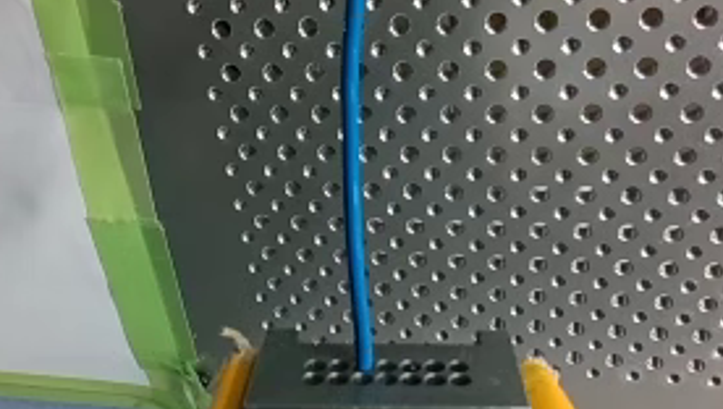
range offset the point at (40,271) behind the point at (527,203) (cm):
9.0
